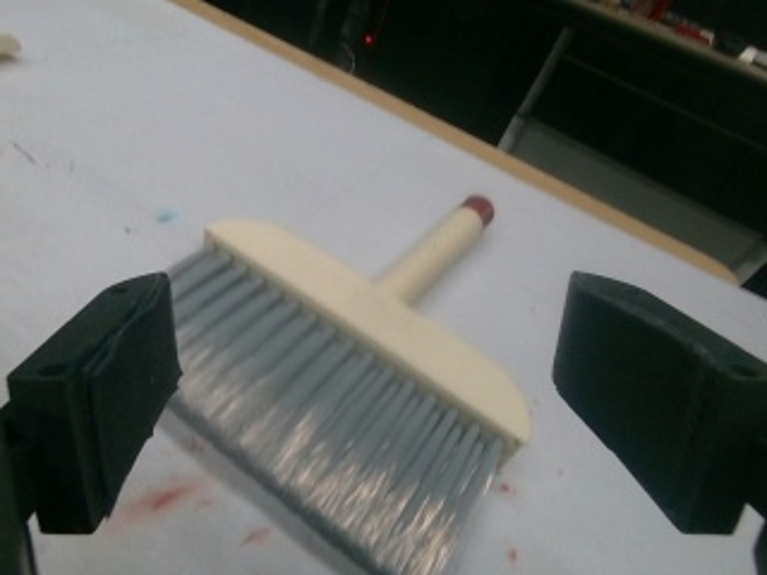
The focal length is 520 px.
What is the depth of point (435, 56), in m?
1.769
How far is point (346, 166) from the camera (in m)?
0.363
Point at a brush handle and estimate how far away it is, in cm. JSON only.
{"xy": [439, 247], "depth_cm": 27.8}
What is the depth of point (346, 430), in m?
0.184
